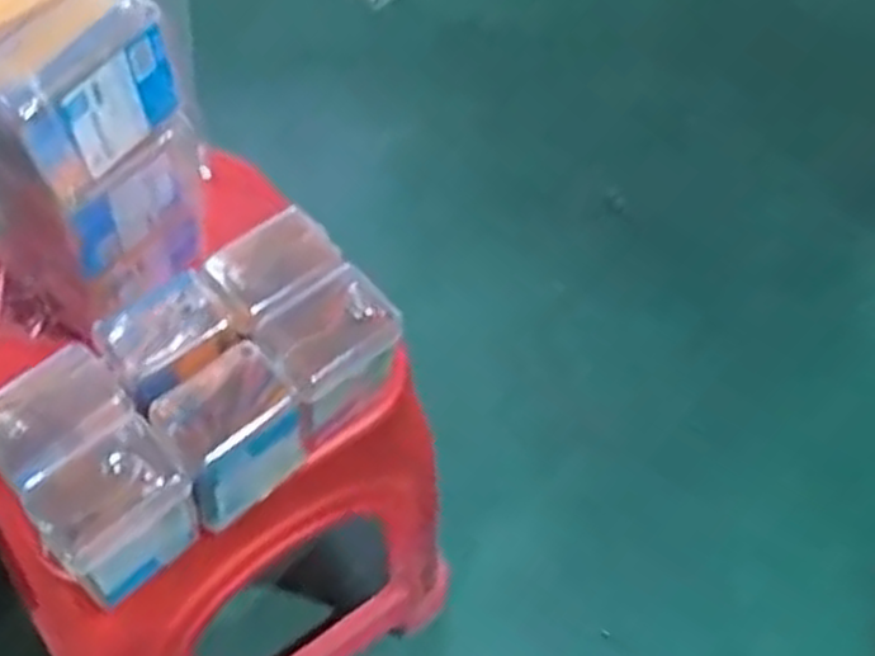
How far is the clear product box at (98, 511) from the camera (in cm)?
54.1
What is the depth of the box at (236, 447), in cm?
57.4
